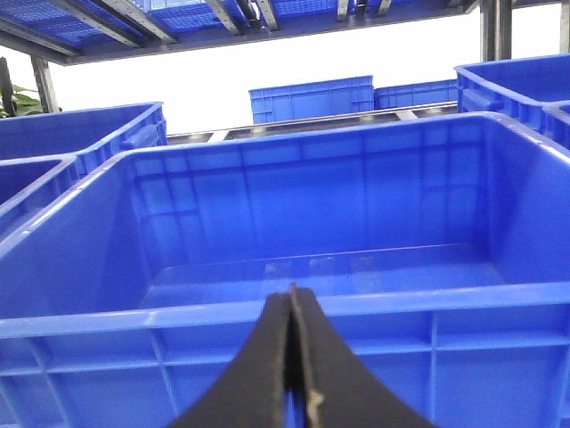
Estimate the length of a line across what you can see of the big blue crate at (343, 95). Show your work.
True span ≈ 42.4 cm
Edge pixels: (252, 107), (372, 92)
Span in the image = √((372 − 252)² + (107 − 92)²) = 121 px
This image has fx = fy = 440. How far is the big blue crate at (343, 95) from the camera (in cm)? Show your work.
Distance from the camera = focal length × true span / span in the image = 440 × 42.4 / 121 = 154.2 cm
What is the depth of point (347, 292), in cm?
48.4
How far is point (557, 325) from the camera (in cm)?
21.0
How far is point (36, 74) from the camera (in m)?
2.148
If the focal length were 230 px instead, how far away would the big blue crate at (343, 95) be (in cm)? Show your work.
Distance from the camera = focal length × true span / span in the image = 230 × 42.4 / 121 = 80.6 cm
